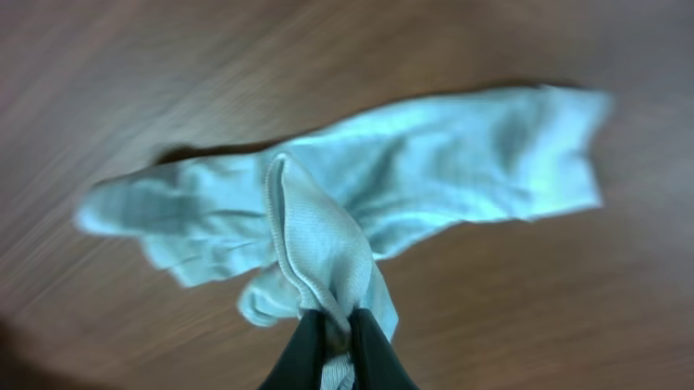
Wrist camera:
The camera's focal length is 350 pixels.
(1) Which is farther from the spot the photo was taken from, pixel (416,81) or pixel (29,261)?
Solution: pixel (29,261)
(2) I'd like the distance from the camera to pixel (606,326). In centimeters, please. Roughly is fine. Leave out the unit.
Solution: 24
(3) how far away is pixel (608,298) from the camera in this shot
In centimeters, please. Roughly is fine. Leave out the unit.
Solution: 23
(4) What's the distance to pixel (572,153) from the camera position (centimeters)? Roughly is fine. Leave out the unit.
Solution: 19
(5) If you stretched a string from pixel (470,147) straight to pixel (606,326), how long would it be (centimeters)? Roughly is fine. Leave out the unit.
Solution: 17
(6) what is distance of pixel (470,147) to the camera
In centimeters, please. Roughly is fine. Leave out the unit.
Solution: 20
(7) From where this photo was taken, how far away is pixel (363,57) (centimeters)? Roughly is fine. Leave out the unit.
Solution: 19
